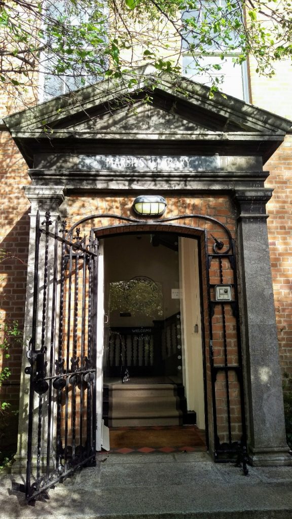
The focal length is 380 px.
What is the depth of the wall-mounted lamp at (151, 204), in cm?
431.2
